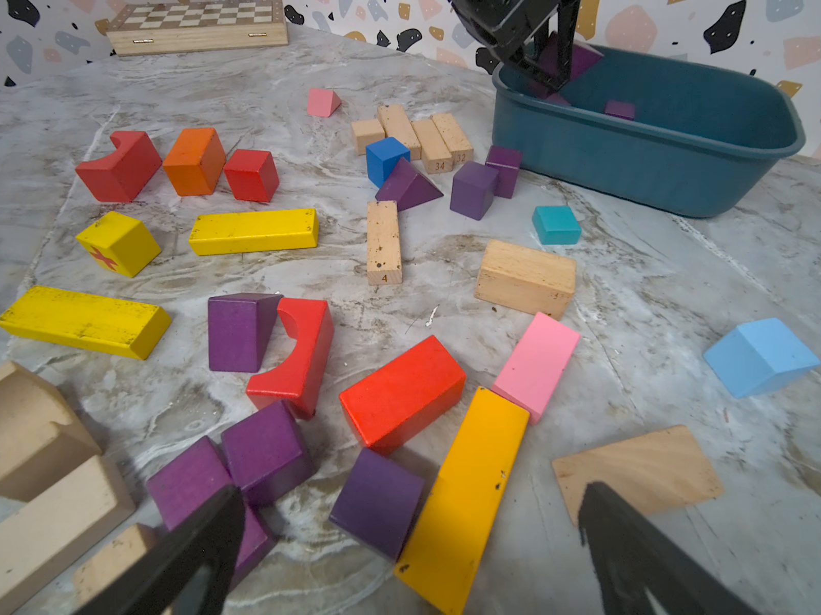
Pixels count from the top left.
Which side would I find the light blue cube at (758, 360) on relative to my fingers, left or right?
Right.
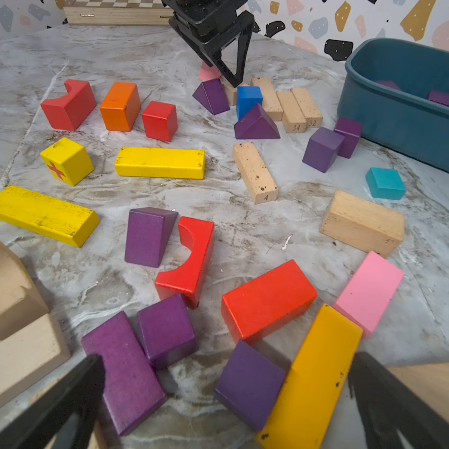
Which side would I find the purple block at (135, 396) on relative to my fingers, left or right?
Left.
